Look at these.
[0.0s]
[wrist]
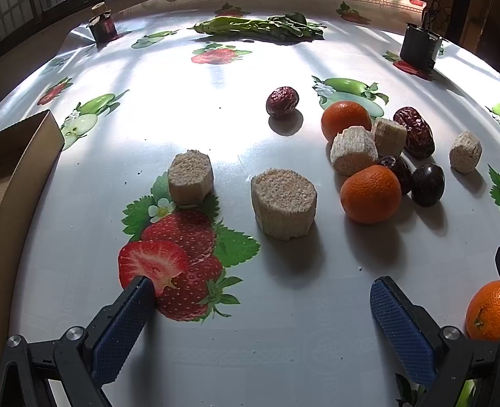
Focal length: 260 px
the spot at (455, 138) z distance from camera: 17.2 cm
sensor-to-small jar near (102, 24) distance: 38.7 cm
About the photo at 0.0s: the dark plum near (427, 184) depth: 12.2 cm
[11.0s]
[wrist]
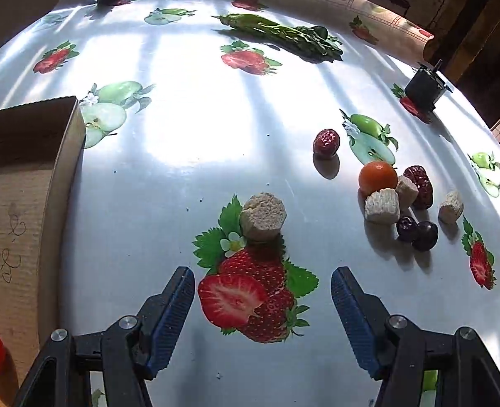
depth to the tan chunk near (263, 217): 15.1 cm
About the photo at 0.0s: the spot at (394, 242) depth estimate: 12.0 cm
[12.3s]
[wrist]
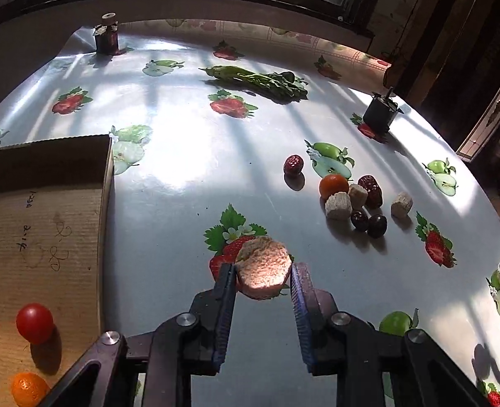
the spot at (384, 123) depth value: 41.9 cm
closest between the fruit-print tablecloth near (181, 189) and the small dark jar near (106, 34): the fruit-print tablecloth
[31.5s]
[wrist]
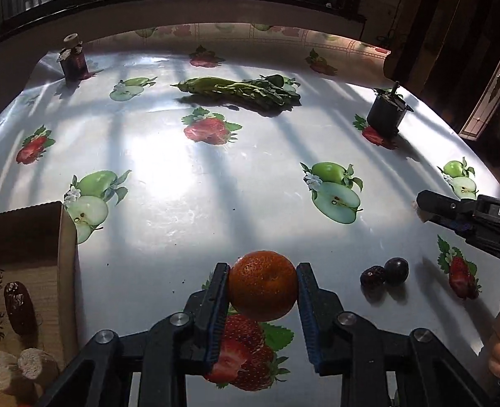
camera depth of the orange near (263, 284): 10.5 cm
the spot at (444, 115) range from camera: 112.9 cm
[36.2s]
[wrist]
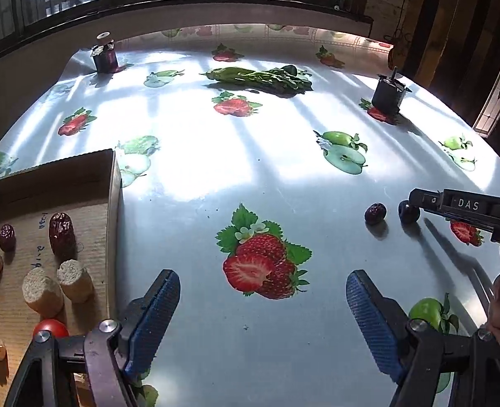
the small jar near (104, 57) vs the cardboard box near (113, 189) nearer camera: the cardboard box
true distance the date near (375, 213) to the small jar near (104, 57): 61.3 cm
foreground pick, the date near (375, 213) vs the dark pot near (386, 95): the date
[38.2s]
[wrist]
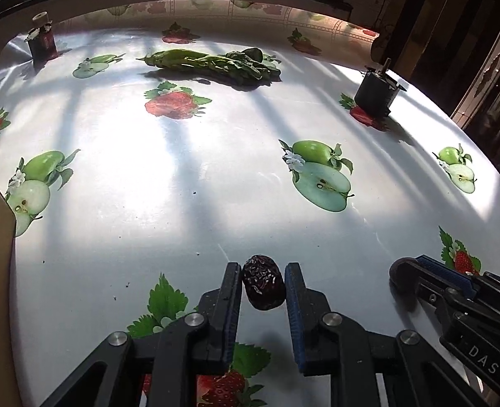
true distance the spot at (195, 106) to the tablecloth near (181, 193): 12.0 cm
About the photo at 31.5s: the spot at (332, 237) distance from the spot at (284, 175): 8.6 cm
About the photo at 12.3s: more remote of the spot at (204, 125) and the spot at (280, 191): the spot at (204, 125)
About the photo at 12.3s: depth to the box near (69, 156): 21.7 cm
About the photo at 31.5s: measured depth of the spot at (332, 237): 23.0 cm
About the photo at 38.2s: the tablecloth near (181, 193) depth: 18.3 cm
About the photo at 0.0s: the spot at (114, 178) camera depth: 15.5 cm
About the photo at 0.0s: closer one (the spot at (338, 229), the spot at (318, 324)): the spot at (318, 324)
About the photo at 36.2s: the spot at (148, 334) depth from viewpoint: 7.8 cm
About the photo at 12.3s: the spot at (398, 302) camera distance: 21.1 cm
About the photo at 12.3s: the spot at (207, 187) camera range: 25.5 cm
